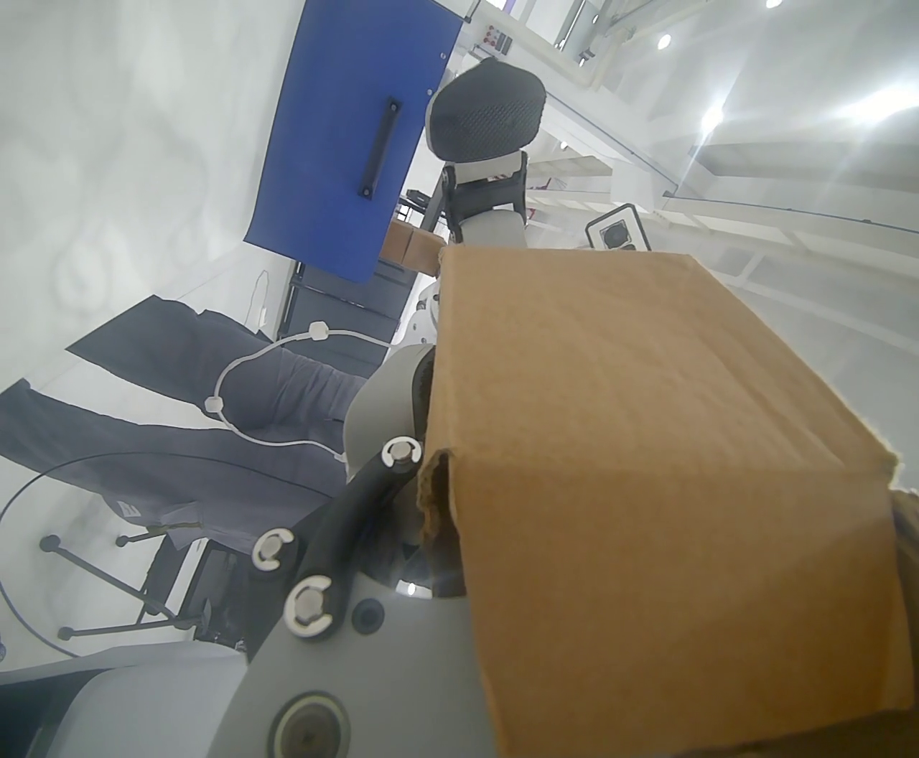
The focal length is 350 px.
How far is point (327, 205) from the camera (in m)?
0.500
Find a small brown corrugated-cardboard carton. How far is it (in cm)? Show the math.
Location: (410, 245)
Edge pixels: (406, 268), (421, 229)
Size in the image = √((421 - 406)² + (268 - 229)²) = 42 px
Real size ≈ 8.6 cm
Depth = focal length × real size / size in the image = 350 × 8.6 / 42 = 71.7 cm
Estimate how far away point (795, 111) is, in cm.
334.7
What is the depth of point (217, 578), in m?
1.859
